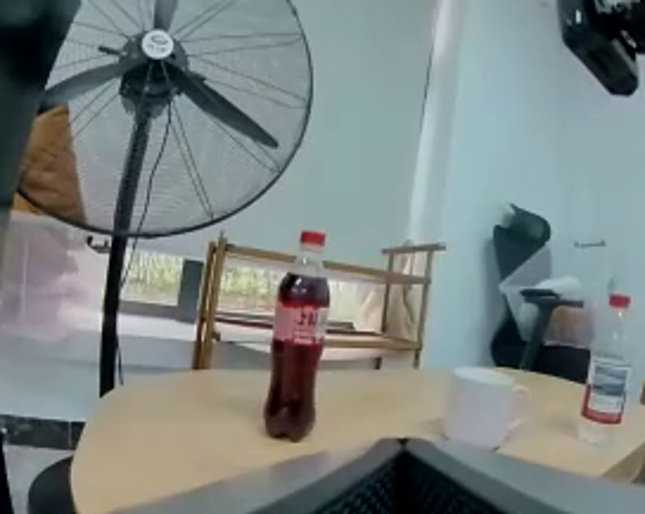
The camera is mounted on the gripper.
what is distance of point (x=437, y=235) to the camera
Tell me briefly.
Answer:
About 5.0 feet.
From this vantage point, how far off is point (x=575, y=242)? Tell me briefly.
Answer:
About 5.4 feet from the camera.
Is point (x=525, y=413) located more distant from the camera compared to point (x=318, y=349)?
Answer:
Yes.
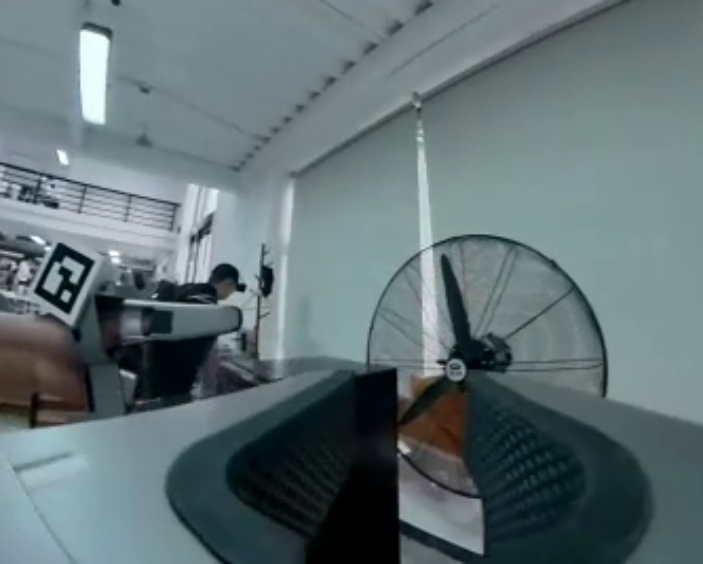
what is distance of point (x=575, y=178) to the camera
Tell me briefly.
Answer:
About 3.6 feet.
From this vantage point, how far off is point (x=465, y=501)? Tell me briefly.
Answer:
About 3.8 feet from the camera.
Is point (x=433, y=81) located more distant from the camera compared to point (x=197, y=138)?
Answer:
No.
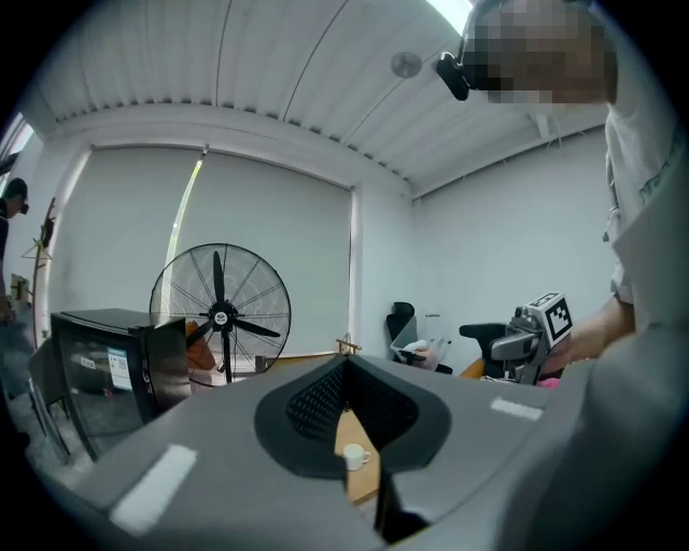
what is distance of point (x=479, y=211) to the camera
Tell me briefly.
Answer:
About 5.2 feet.
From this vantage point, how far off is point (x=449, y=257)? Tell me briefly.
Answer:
About 6.2 feet from the camera.
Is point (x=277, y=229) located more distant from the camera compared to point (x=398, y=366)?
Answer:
Yes.
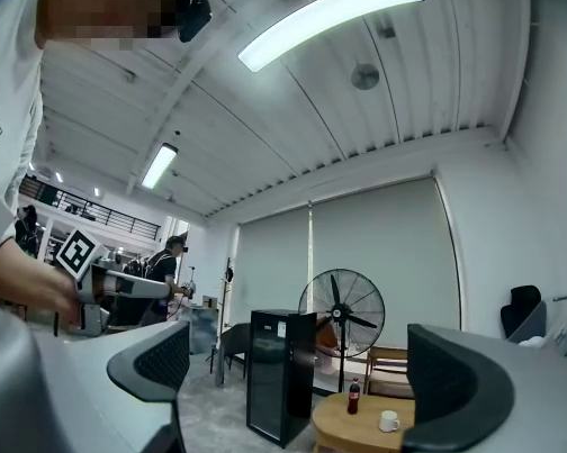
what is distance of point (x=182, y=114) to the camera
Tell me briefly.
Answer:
About 5.3 feet.
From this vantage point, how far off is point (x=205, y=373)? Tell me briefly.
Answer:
About 5.5 feet from the camera.
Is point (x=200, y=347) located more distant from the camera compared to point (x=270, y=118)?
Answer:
Yes.
